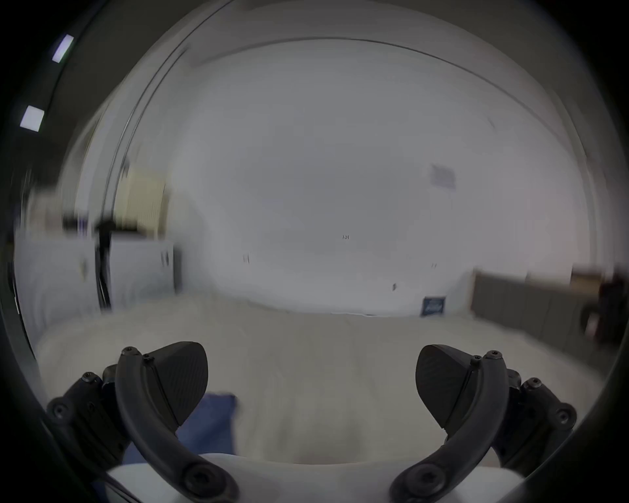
**What's the length of the vector from pixel (346, 90) to pixel (372, 294)?
A. 155.4 cm
B. 75.7 cm
C. 318.8 cm**
A

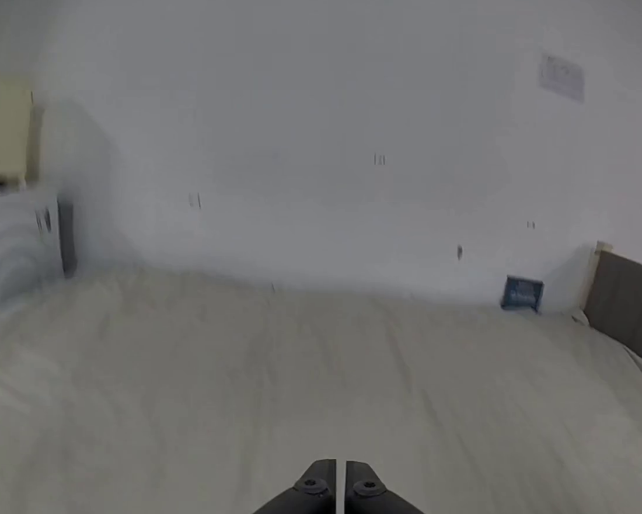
**What's the length of the vector from pixel (239, 302) to pixel (97, 176)?
A. 91.1 cm
B. 192.5 cm**
A

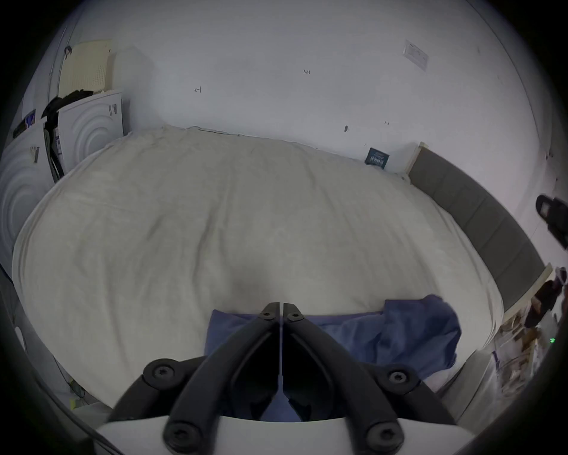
**What's the length of the vector from pixel (375, 231) to pixel (381, 143)?
A. 94.0 cm
B. 197.6 cm**
A

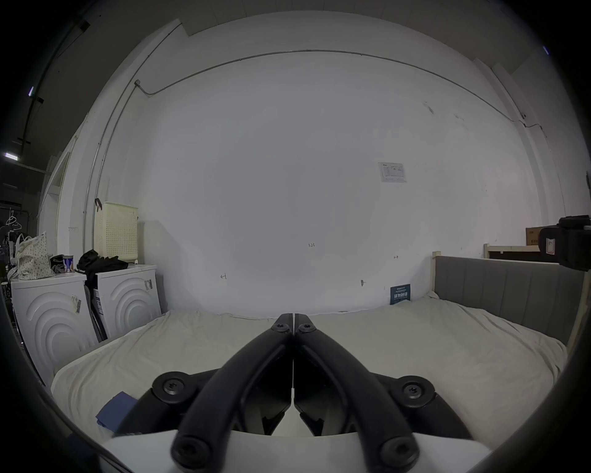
**What's the length of the vector from pixel (405, 270) to pixel (310, 335)?
A. 612.2 cm
B. 132.3 cm
C. 284.6 cm
D. 1316.9 cm**
B

